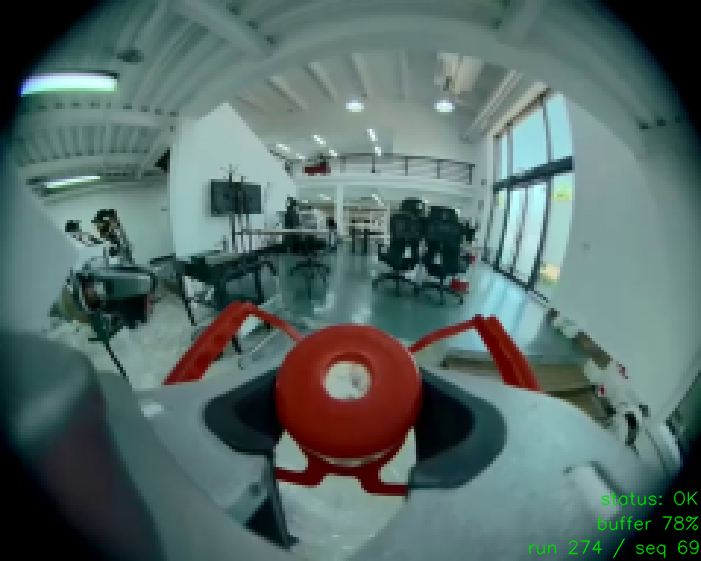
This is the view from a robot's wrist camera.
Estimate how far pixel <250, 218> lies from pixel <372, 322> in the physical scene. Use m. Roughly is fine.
3.5 m
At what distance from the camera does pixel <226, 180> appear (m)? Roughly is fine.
2.5 m
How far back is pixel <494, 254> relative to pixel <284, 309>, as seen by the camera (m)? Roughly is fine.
2.5 m
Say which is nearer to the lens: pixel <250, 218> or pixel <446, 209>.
pixel <446, 209>
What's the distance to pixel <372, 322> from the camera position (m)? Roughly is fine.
1.5 m
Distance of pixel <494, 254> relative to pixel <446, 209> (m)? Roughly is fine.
4.3 m
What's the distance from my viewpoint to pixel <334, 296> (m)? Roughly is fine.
2.0 m
